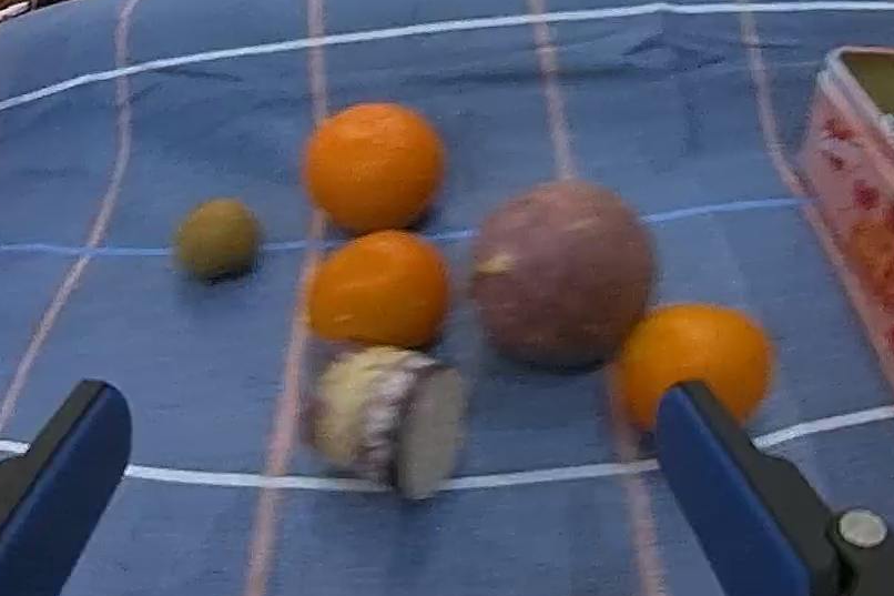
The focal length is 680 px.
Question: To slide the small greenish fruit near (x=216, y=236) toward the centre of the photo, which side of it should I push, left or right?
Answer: Left.

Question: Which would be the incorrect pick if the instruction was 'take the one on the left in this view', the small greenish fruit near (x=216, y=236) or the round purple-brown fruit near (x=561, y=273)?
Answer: The round purple-brown fruit.

